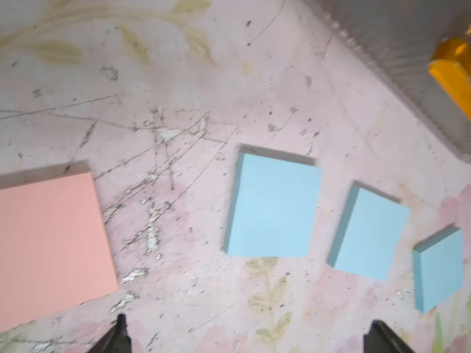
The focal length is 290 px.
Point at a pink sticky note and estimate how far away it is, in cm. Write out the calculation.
Pixel: (23, 238)
Edge pixels: (9, 188), (43, 316)
Apparent size = sqrt((43 - 9)^2 + (316 - 188)^2) = 132 px
Actual size: about 7.6 cm
Depth = focal length * actual size / apparent size = 290 * 7.6 / 132 = 16.7 cm
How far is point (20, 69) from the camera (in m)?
0.162
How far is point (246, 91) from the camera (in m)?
0.221
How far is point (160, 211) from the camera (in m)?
0.206
